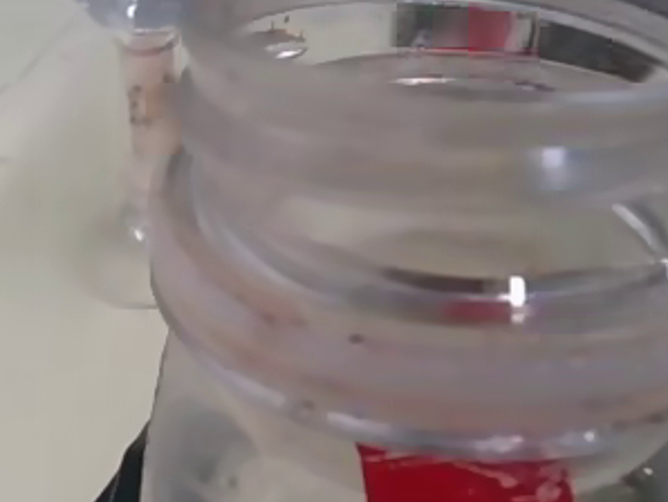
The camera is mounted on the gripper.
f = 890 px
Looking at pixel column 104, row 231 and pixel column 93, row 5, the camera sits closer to pixel column 93, row 5.
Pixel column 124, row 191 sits 35.6 centimeters from the camera.
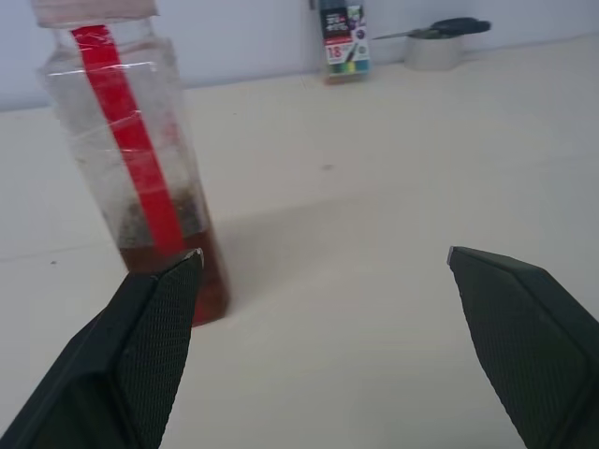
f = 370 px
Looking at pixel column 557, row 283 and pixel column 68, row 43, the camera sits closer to pixel column 557, row 283.
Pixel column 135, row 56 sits 13.9 centimeters from the camera.
